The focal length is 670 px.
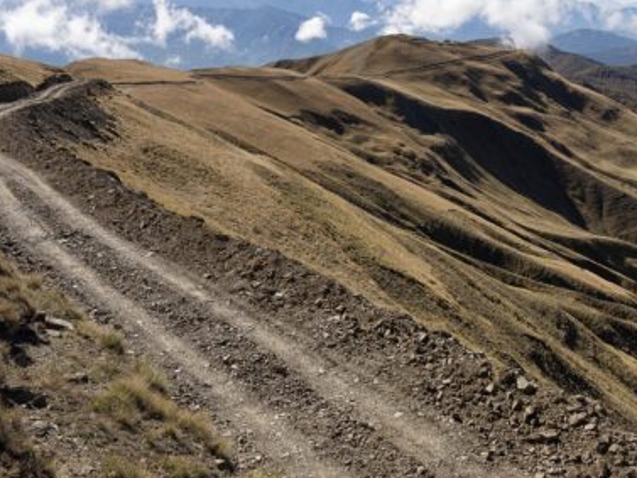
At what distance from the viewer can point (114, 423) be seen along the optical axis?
16.1 m

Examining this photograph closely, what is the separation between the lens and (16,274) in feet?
77.5

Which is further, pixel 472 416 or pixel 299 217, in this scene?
pixel 299 217

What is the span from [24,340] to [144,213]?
689 inches

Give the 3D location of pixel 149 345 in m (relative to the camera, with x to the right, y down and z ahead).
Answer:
(-5.78, 3.64, 23.22)

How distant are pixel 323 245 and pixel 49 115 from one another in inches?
1297

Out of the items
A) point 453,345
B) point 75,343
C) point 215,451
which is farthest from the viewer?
point 453,345

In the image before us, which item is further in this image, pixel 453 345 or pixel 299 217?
pixel 299 217

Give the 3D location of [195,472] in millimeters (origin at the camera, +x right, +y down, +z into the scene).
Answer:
(-2803, 5304, 15487)

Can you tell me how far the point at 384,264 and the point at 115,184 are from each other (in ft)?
61.8

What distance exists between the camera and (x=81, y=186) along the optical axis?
4067cm

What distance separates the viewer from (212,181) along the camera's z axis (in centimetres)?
5593

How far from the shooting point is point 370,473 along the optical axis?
18.0 metres

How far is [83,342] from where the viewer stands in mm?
20682

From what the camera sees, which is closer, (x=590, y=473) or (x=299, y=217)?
(x=590, y=473)

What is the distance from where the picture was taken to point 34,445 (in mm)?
13976

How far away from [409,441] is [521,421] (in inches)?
147

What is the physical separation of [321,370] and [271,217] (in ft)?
90.8

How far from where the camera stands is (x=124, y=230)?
3452 cm

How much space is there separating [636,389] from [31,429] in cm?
6460

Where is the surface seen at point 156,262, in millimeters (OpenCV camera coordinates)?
(-7376, 1074, 30802)

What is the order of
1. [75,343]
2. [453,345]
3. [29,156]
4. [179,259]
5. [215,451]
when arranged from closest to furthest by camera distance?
[215,451] < [75,343] < [453,345] < [179,259] < [29,156]

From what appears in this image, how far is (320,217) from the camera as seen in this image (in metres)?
56.2
